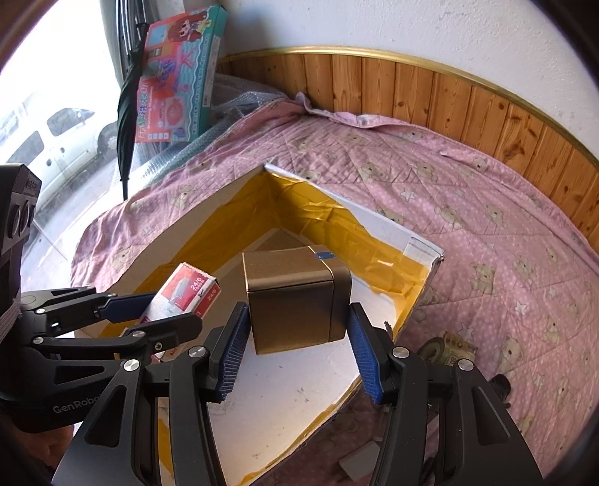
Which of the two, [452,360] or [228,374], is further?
[452,360]

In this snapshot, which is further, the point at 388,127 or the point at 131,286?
the point at 388,127

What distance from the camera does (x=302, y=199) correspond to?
260 mm

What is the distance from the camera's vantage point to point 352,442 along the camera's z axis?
17.0 centimetres

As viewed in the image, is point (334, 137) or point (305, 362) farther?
point (334, 137)

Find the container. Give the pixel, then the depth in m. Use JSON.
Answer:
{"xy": [374, 221], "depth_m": 0.200}

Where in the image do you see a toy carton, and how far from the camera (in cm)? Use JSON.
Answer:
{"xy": [180, 75], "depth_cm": 49.1}

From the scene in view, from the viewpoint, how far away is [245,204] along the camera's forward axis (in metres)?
0.281

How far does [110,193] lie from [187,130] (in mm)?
312

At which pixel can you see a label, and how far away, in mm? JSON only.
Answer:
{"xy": [447, 350], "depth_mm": 188}

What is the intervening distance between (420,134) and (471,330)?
45.1 cm

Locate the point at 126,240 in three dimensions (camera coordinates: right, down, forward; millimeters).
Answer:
(-351, -15, 382)

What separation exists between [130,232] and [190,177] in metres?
0.180

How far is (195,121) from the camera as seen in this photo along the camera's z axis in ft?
1.872

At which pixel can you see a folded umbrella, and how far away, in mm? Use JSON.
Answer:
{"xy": [125, 112], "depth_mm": 446}

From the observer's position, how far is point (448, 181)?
1.256ft

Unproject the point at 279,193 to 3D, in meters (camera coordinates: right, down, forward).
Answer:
(-0.021, -0.069, 0.286)

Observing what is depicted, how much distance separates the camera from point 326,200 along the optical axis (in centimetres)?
23.0

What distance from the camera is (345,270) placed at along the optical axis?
0.111m

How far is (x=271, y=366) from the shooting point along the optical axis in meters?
0.233

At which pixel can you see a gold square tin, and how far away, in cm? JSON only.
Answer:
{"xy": [296, 295], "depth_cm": 10.4}

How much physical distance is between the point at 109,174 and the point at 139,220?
373.3cm
